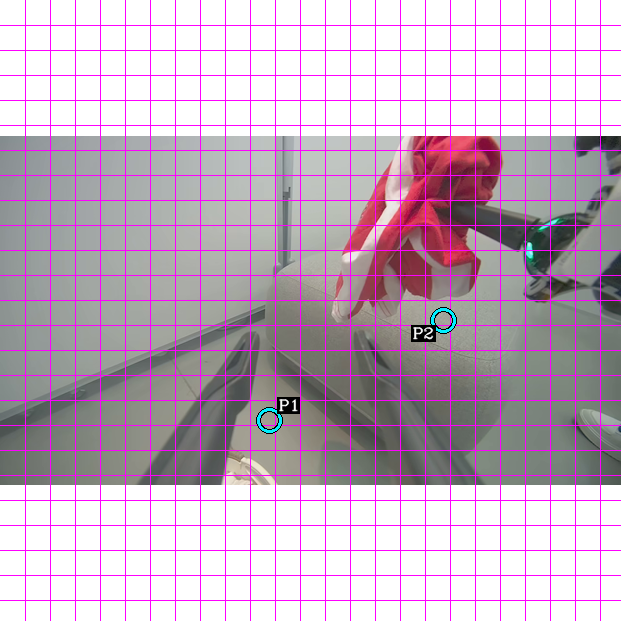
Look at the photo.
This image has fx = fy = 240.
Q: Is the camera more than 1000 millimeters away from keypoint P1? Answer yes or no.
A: No
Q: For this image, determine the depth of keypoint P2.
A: 398 millimeters
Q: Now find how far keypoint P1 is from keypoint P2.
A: 468 millimeters
